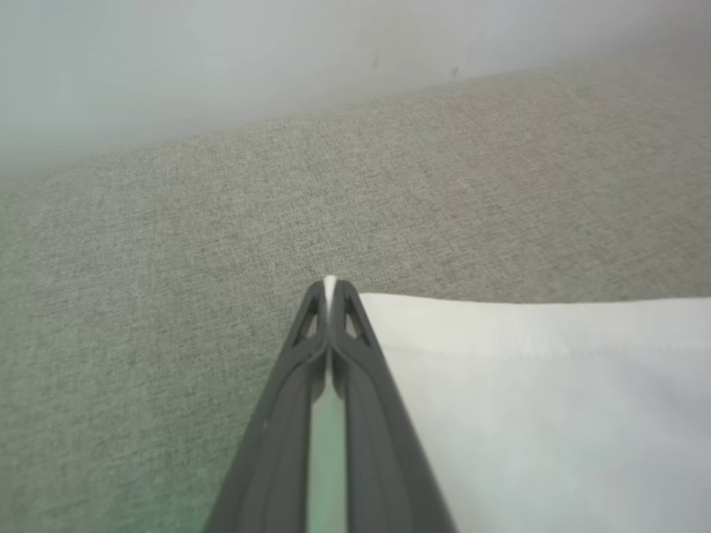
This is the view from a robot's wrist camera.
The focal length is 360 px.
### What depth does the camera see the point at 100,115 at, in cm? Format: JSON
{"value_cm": 24.8}

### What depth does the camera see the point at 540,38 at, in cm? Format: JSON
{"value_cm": 34.4}

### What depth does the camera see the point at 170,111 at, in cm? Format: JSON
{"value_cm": 26.7}

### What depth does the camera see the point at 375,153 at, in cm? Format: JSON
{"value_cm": 16.5}

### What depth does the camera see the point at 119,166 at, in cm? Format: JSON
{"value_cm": 15.4}

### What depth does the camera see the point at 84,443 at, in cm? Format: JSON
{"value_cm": 8.5}

